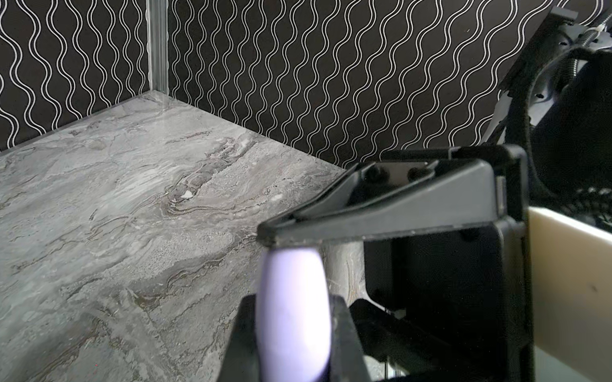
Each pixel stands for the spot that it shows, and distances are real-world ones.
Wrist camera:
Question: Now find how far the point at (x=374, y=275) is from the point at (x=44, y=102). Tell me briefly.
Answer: 712 mm or so.

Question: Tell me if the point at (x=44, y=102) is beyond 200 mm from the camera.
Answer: yes

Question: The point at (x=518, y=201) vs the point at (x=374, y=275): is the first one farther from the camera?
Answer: no

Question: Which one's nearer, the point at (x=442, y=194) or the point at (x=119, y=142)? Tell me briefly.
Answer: The point at (x=442, y=194), I think.

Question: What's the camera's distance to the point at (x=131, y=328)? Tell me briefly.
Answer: I'd estimate 344 mm.

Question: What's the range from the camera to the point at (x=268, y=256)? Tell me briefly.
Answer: It's roughly 83 mm from the lens.

